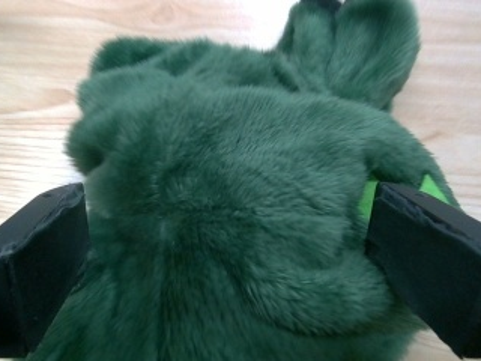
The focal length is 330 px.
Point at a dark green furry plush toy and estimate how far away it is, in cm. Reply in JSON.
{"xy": [233, 142], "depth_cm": 8.5}
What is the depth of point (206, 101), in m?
0.089
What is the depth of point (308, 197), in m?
0.080
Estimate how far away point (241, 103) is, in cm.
8.9
